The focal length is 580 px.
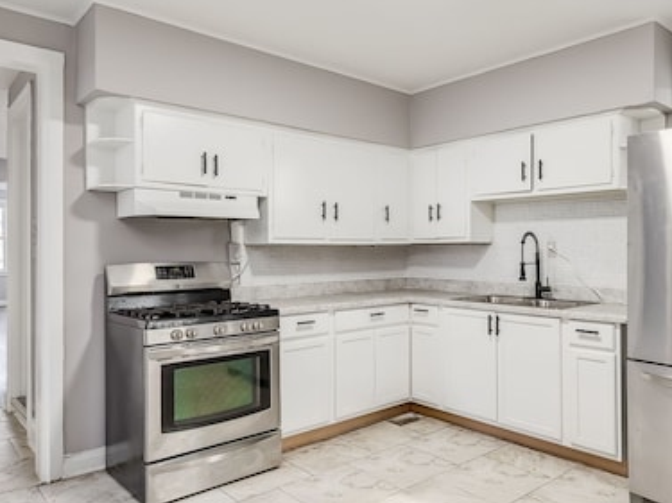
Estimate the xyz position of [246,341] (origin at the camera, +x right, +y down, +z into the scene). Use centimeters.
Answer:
(-51, 52, 335)

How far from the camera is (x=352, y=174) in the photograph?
445 cm

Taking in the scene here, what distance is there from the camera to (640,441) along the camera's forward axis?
2793 mm

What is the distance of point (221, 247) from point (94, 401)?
1270 mm

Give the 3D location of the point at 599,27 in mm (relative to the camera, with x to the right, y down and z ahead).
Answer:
(1587, -1347, 3409)

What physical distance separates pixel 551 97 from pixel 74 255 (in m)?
3.16

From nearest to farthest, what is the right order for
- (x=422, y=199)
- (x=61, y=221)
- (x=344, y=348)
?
(x=61, y=221)
(x=344, y=348)
(x=422, y=199)

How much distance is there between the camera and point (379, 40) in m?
3.72

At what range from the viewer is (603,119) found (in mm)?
3536

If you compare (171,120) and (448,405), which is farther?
(448,405)

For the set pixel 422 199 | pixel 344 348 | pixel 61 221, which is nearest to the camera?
pixel 61 221

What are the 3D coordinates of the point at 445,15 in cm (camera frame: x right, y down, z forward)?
(63, -136, 330)

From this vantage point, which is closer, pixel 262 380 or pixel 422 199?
pixel 262 380

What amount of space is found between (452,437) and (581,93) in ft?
8.01

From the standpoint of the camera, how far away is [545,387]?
139 inches

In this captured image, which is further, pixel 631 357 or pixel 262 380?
pixel 262 380

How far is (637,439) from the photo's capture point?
2.81 m

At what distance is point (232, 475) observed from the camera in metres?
3.24

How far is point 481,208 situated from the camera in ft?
14.6

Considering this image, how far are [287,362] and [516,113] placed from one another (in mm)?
2337

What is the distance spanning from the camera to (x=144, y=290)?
3.58m

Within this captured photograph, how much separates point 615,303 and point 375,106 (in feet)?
7.62

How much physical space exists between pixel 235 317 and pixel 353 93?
82.6 inches
